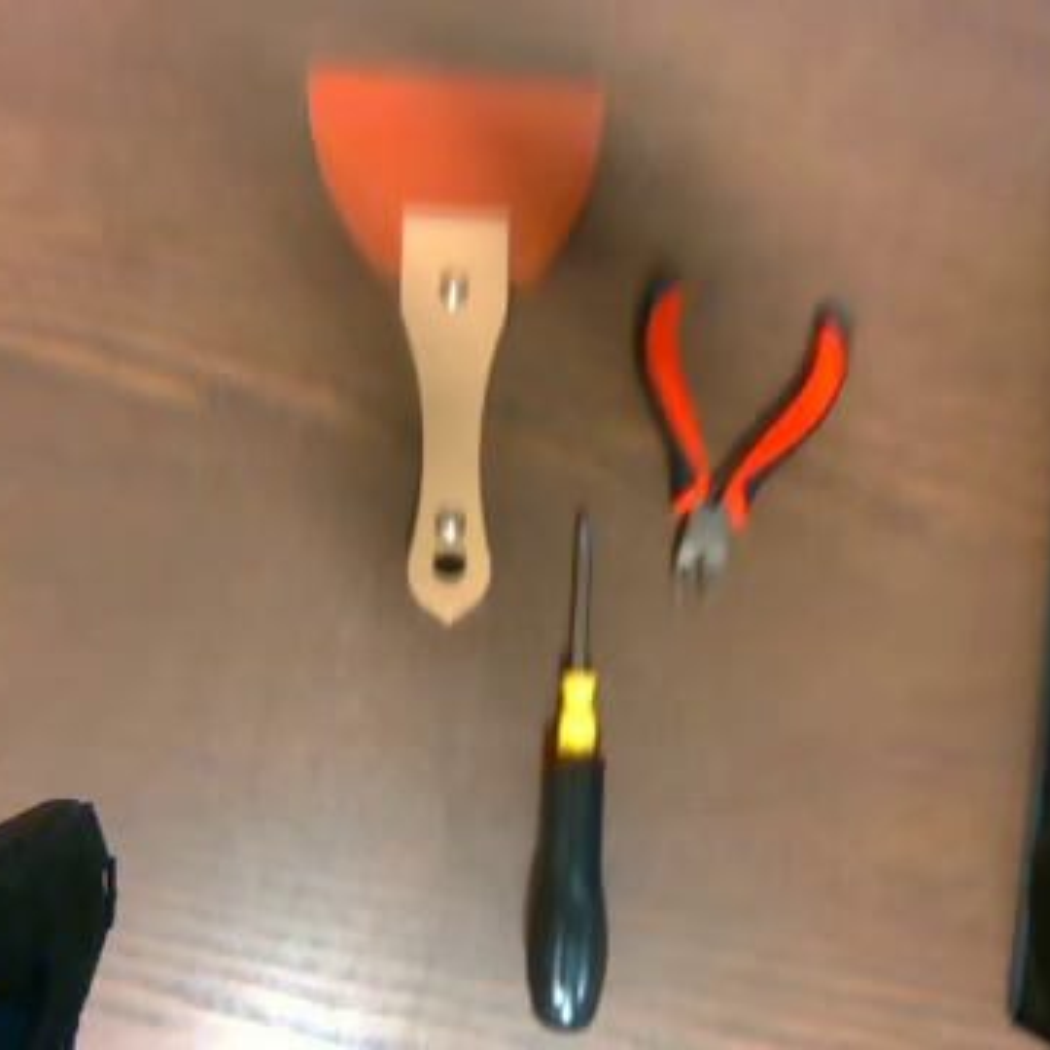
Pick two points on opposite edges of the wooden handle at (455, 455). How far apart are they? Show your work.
Physical size ≈ 12.9 cm
Endpoints: (455, 214), (455, 619)
Apparent size = 619 - 214 = 405 px
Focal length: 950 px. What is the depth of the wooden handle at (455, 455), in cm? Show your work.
Depth = focal length * physical size / apparent size = 950 * 12.9 / 405 = 30.3 cm
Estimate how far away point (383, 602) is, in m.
0.295
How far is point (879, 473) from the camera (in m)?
0.325
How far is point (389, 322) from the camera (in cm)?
31.2
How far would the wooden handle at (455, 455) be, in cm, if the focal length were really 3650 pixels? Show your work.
Depth = focal length * physical size / apparent size = 3650 * 12.9 / 405 = 116.3 cm
